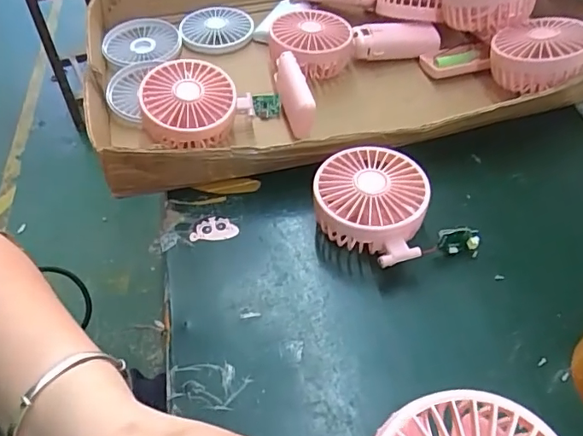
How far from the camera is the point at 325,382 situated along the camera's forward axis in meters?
0.341

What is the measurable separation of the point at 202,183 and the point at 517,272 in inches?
10.54

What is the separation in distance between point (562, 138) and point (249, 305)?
1.108ft

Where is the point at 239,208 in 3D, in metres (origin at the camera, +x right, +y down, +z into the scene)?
(-0.046, -0.008, 0.444)

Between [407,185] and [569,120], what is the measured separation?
0.709 ft

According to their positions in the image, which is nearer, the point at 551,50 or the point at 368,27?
the point at 551,50

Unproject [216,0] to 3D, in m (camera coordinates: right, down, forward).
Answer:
(-0.094, -0.273, 0.633)

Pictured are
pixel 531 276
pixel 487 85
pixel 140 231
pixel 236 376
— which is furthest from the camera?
pixel 140 231

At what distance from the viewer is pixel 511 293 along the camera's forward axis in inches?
15.05

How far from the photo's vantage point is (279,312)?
37.7cm

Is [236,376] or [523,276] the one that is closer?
[236,376]

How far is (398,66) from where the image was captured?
1.822 ft

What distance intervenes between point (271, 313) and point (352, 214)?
0.097 meters

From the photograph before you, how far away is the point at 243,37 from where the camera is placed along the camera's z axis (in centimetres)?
58.5

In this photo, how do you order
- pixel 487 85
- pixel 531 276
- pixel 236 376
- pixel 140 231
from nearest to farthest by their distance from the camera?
pixel 236 376, pixel 531 276, pixel 487 85, pixel 140 231

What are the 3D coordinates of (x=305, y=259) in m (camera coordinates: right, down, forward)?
(0.011, 0.033, 0.405)

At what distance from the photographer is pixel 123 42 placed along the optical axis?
0.569 metres

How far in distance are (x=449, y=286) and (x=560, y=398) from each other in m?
0.102

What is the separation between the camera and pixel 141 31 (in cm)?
59.2

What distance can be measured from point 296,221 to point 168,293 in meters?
0.122

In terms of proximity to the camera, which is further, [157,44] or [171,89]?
[157,44]

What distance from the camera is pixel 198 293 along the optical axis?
385 millimetres

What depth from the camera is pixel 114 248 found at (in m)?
1.323
